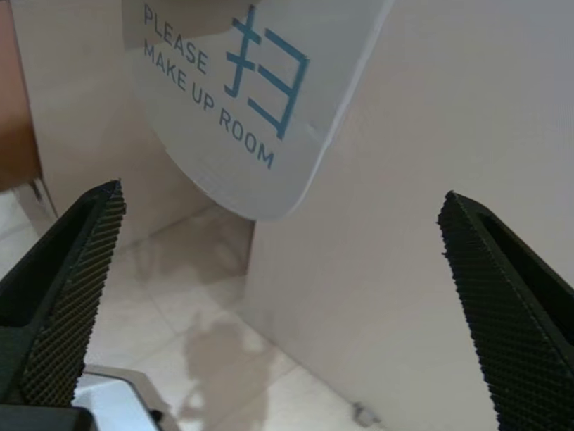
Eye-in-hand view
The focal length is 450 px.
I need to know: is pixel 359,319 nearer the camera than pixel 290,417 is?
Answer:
yes
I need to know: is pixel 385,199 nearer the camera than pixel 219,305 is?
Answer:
yes
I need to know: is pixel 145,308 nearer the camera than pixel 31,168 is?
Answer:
no
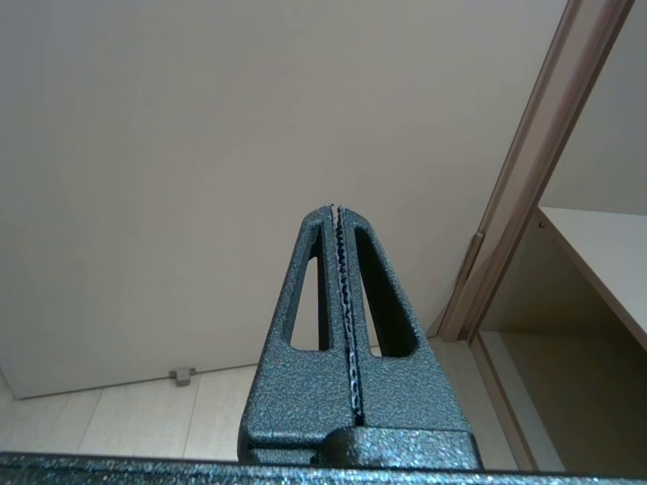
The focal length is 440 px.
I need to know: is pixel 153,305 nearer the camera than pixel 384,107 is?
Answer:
no
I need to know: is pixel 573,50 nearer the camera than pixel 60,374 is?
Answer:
yes
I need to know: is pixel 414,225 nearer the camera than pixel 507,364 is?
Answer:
yes
